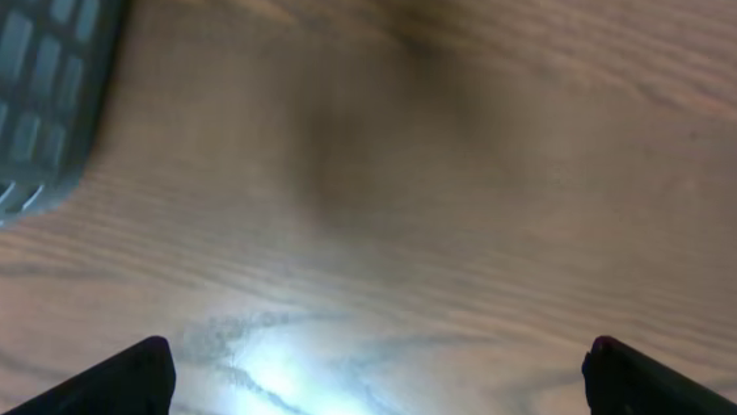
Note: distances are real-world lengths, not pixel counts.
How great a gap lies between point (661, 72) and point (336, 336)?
0.980 feet

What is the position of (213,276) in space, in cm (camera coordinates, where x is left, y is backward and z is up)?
(9.9, -27.1, -4.4)

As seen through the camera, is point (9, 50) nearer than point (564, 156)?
Yes

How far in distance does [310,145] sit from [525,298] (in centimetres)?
17.8

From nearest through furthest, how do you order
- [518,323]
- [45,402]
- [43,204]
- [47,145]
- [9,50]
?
1. [45,402]
2. [9,50]
3. [47,145]
4. [43,204]
5. [518,323]

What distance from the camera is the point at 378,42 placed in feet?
0.955

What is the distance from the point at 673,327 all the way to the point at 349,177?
250 mm

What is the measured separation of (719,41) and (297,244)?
0.344 meters

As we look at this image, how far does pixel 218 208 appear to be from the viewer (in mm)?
275

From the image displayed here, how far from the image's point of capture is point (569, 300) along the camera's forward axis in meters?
0.288

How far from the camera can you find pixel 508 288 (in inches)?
11.24

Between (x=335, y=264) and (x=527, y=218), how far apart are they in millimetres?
135

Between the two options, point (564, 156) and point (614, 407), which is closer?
point (614, 407)

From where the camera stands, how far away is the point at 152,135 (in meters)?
0.275

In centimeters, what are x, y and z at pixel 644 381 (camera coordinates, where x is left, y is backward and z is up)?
(-4.9, -7.4, -3.1)

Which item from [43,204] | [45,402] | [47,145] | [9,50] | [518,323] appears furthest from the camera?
[518,323]

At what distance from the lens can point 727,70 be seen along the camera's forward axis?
31.1cm

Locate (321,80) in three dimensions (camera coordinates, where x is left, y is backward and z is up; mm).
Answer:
(31, -286, 84)

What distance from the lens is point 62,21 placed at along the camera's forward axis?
0.671ft

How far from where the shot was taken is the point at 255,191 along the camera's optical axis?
27.7 cm

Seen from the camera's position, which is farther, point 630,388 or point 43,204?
point 43,204

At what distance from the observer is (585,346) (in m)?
0.287

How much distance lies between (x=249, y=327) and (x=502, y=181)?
0.193 m
